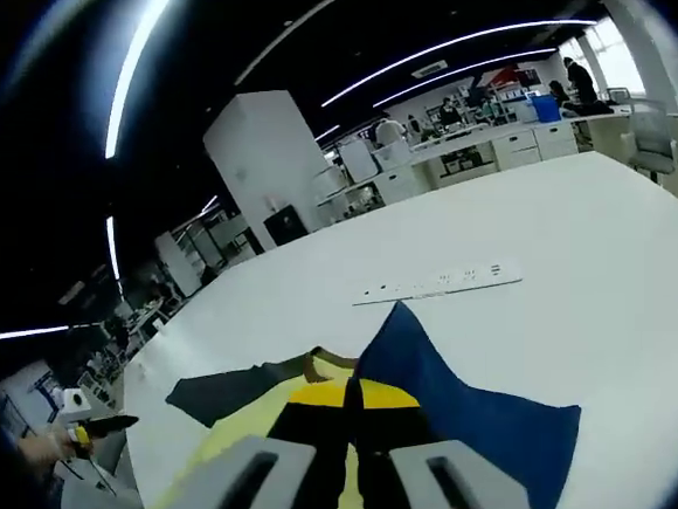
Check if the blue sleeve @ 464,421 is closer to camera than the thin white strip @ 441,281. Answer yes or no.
yes
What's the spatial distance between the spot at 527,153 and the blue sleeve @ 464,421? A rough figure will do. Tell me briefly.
About 82 in apart.
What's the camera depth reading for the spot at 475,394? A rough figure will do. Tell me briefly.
Roughly 7 in from the viewpoint.
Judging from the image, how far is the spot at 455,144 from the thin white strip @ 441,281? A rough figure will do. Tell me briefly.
Around 90 in.
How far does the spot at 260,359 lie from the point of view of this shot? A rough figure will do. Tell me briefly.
17 in from the camera.
